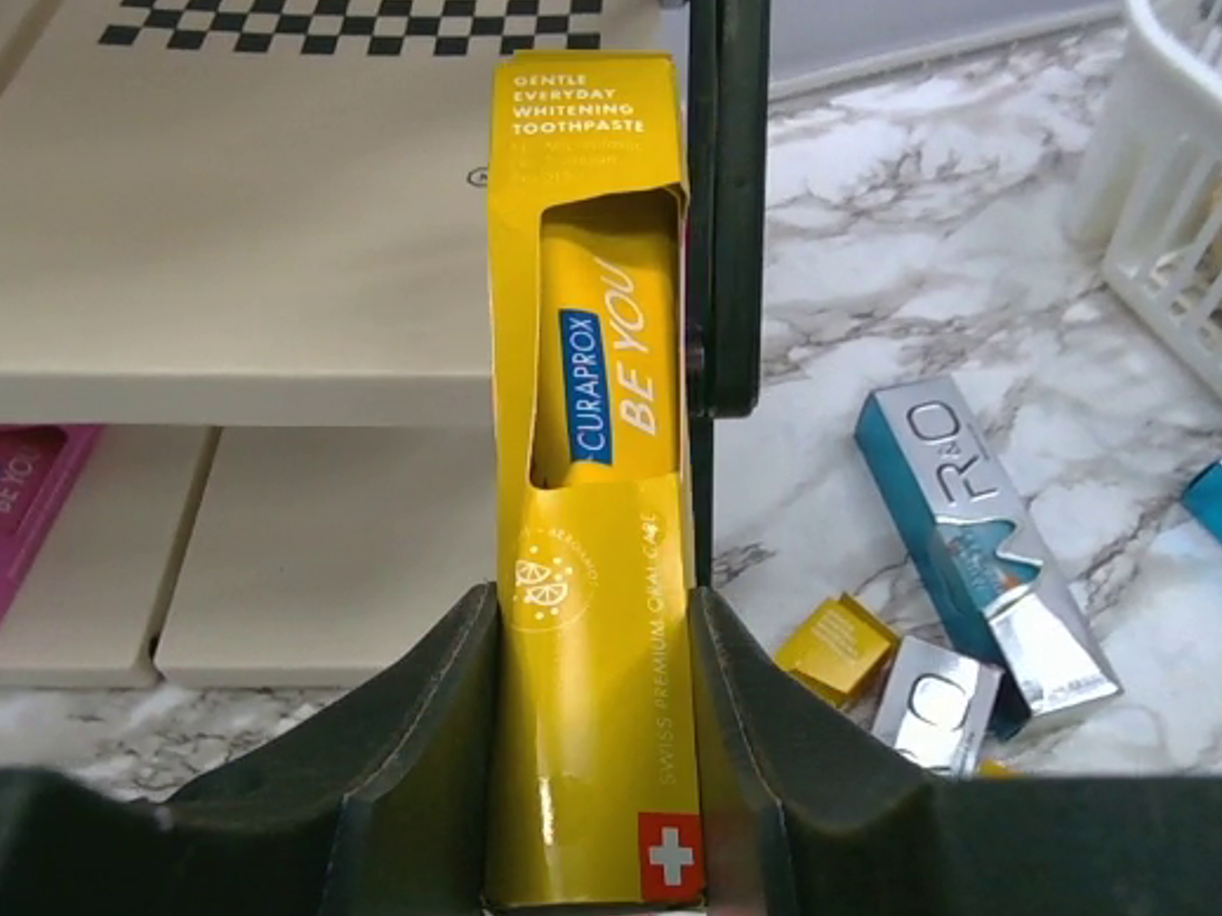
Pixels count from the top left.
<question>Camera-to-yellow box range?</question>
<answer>about 6.1 inches</answer>
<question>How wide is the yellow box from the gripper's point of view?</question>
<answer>about 1.2 inches</answer>
